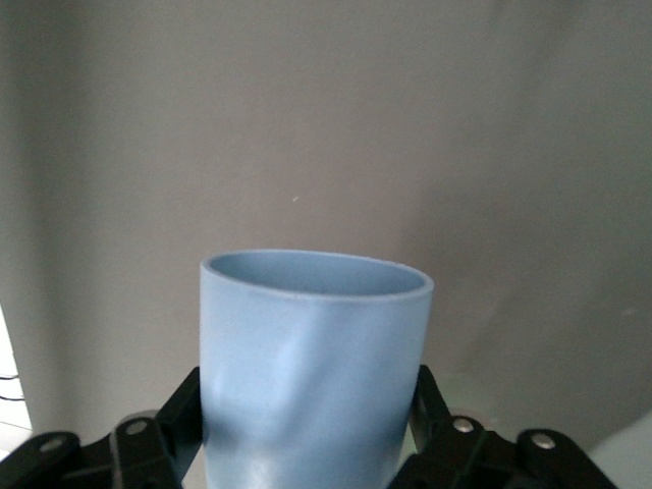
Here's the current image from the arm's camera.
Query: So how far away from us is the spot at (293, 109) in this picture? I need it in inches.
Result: Around 19.1 in.
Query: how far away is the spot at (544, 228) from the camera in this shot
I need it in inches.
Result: It's 20.9 in away.
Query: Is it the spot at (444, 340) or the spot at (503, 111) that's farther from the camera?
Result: The spot at (444, 340) is more distant.
